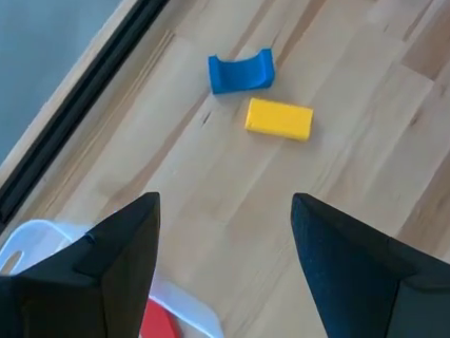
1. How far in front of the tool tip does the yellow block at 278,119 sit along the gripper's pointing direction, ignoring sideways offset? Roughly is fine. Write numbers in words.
nine inches
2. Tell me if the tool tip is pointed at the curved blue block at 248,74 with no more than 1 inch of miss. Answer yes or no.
no
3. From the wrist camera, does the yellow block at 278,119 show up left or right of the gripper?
right
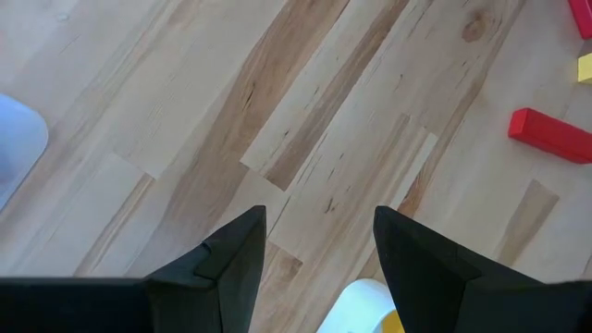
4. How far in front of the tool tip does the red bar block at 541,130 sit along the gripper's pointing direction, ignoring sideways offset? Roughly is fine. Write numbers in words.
six inches
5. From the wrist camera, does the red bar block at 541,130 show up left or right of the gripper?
right
